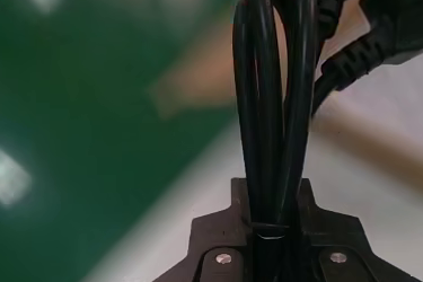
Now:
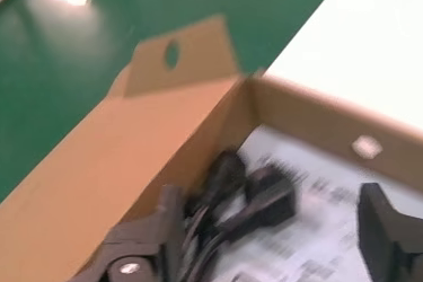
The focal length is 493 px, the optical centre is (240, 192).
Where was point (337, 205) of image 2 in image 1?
out of view
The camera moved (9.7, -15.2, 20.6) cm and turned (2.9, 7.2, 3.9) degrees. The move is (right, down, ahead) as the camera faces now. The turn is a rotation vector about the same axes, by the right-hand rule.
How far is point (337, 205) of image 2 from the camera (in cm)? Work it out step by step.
In image 1: out of view, so can't triangulate
Depth ≈ 33.0 cm
